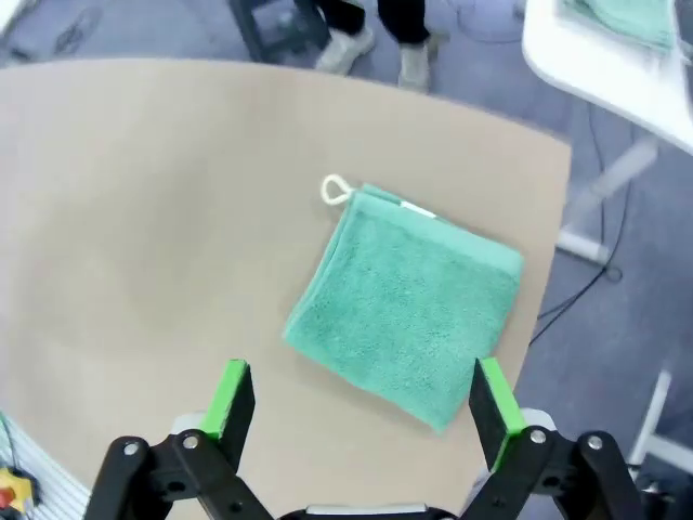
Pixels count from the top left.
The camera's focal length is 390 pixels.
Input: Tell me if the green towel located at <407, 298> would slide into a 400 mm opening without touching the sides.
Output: yes
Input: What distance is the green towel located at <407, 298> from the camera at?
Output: 349 mm
